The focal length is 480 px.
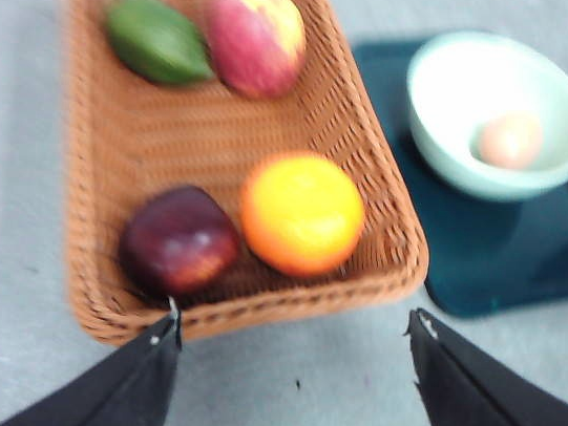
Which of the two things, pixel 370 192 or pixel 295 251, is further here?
pixel 370 192

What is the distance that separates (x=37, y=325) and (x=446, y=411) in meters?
0.267

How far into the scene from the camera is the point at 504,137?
15.14 inches

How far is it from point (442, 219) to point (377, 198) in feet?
0.284

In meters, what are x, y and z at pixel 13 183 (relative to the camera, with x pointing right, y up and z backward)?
(-0.189, 0.021, -0.343)

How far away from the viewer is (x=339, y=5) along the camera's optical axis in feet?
1.588

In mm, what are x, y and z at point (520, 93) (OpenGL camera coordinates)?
(198, 100, -394)

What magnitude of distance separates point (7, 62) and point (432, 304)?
1.260 ft

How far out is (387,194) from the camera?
0.978 ft

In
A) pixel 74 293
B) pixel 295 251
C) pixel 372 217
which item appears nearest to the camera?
pixel 74 293

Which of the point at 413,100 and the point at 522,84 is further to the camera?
the point at 522,84

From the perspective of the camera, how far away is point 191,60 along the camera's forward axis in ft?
1.173

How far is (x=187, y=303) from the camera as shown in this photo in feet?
0.904

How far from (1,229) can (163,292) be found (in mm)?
140

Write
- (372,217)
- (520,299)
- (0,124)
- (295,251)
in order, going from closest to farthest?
(295,251) → (372,217) → (520,299) → (0,124)

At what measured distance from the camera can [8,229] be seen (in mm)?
325

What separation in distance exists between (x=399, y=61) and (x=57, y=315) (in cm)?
35.7

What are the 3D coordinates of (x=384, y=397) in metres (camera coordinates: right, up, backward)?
(0.062, -0.114, -0.293)

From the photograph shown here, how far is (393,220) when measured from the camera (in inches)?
11.41

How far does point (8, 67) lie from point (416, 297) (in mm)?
367

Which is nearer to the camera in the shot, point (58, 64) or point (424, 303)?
point (424, 303)

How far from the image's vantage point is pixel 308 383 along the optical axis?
0.293 metres

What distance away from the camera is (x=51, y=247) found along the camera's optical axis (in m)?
0.322
